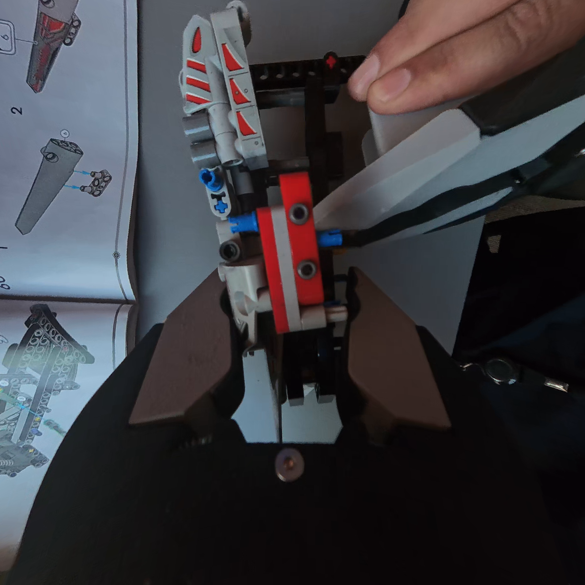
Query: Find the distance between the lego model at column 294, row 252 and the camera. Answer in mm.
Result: 74
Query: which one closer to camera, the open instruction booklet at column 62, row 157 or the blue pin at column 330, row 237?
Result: blue pin
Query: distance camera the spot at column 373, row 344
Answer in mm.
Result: 83
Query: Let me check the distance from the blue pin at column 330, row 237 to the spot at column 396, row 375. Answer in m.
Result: 0.050
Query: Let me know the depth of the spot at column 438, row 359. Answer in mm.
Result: 77
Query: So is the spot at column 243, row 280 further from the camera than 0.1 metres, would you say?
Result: no
